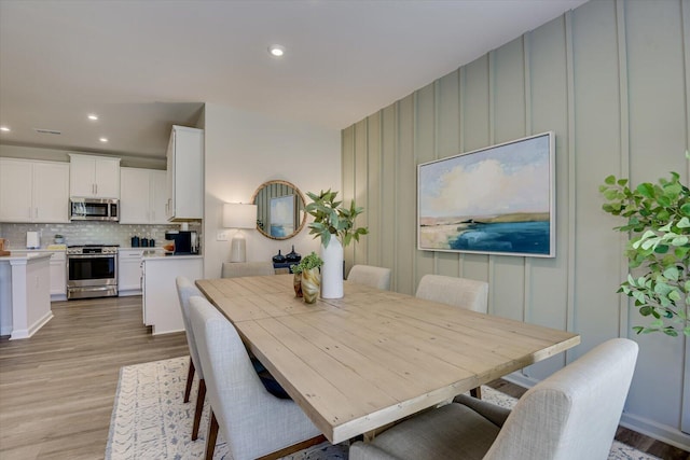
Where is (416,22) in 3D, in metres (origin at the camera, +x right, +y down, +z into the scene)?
(0.51, -1.48, 2.34)

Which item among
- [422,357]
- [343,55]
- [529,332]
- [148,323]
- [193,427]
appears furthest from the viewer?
[148,323]

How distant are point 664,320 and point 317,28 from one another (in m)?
2.87

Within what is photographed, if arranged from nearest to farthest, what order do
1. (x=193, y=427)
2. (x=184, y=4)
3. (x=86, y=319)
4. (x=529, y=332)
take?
(x=529, y=332), (x=193, y=427), (x=184, y=4), (x=86, y=319)

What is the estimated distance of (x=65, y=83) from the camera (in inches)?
129

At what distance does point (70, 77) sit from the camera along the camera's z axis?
10.3 feet

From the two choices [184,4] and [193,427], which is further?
[184,4]

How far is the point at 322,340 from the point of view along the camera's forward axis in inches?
48.0

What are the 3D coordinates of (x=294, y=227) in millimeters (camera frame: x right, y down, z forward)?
(-679, -29, 4438)

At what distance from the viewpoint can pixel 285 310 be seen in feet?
5.51

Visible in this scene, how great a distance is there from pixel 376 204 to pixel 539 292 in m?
2.13

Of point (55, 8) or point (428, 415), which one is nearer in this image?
point (428, 415)

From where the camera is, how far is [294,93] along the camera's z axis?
3547 millimetres

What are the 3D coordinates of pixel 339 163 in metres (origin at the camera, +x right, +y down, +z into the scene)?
(-0.09, -0.98, 4.80)

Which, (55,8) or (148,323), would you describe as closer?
(55,8)

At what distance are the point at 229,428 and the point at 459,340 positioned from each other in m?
0.88

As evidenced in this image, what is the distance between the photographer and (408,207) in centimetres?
362

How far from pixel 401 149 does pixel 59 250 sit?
598cm

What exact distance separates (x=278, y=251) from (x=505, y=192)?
2.84m

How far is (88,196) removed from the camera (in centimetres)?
579

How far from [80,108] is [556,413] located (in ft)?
17.1

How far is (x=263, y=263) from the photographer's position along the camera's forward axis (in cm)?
339

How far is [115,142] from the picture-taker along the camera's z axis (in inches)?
216
